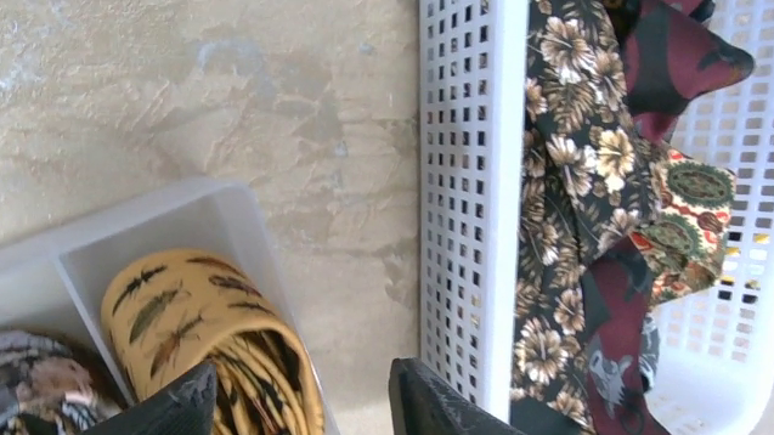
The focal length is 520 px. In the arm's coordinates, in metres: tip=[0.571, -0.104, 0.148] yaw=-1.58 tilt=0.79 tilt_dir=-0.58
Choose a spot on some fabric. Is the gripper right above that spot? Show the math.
Fabric: at (187, 314)
Where the gripper would land: (260, 331)
Offset right in the picture ≈ -0.022 m
Offset up in the picture ≈ 0.006 m
Picture right, in the arm's axes = (cos(yaw), sin(yaw)) = (cos(-1.58), sin(-1.58)) = (-0.009, -1.000)
Picture up, in the arm's axes = (-sin(yaw), cos(yaw)) = (1.000, -0.009)
Move = offset right × picture right + offset up × picture up = -0.022 × (-0.009, -1.000) + 0.006 × (1.000, -0.009) = (0.006, 0.022) m
New position = tip + move = (0.571, -0.104) + (0.006, 0.022) = (0.577, -0.082) m
Distance to move = √(0.006² + 0.022²) = 0.023 m
Lined up (within 0.02 m)? 0.023 ≥ 0.02, so no
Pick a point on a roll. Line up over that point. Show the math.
Roll: at (23, 387)
Where the gripper would land: (260, 331)
Offset right in the picture ≈ -0.075 m
Offset up in the picture ≈ -0.012 m
Picture right, in the arm's axes = (cos(yaw), sin(yaw)) = (cos(-1.58), sin(-1.58)) = (-0.009, -1.000)
Picture up, in the arm's axes = (-sin(yaw), cos(yaw)) = (1.000, -0.009)
Move = offset right × picture right + offset up × picture up = -0.075 × (-0.009, -1.000) + (-0.012) × (1.000, -0.009) = (-0.011, 0.075) m
New position = tip + move = (0.571, -0.104) + (-0.011, 0.075) = (0.560, -0.029) m
Distance to move = √((-0.011)² + 0.075²) = 0.076 m
Lined up before the move (within 0.02 m)? 0.076 ≥ 0.02, so no
